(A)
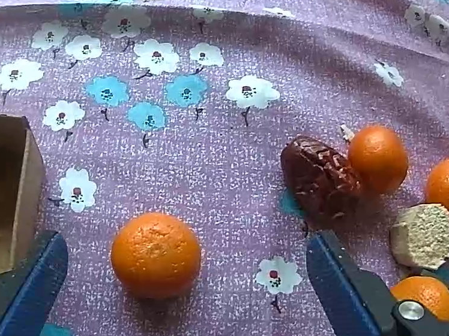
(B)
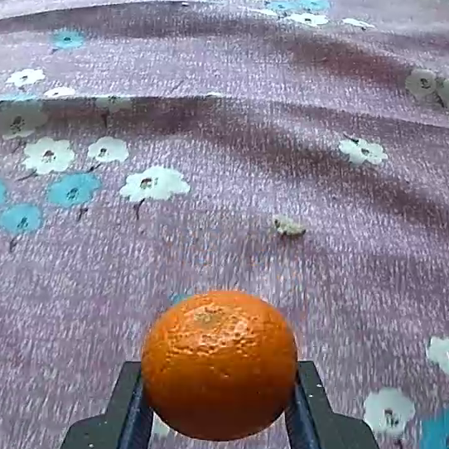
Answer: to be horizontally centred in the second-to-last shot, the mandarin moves right.
